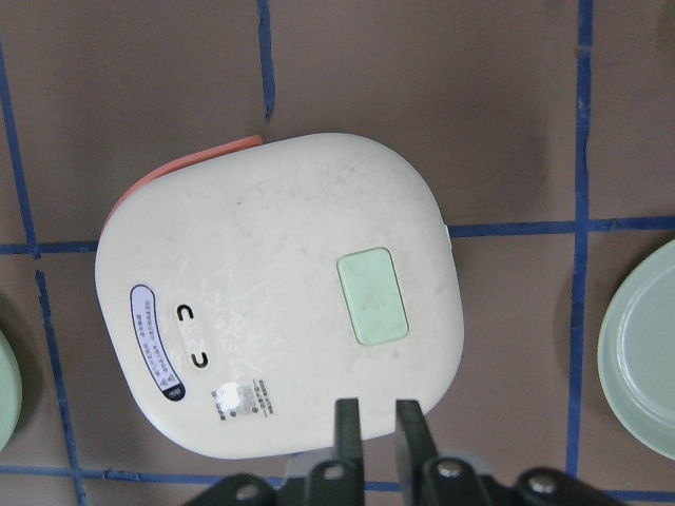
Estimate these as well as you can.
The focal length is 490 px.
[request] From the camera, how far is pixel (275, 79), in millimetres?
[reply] 398 millimetres.
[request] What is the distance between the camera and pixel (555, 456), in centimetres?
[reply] The camera is 43.1 centimetres from pixel (555, 456).
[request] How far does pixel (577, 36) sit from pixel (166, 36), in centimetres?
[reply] About 32.4 centimetres, straight-line.
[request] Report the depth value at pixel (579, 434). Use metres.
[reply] Roughly 0.423 metres.
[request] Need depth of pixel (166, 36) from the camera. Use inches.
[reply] Looks like 15.9 inches.
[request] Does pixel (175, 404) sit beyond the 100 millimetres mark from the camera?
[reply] Yep
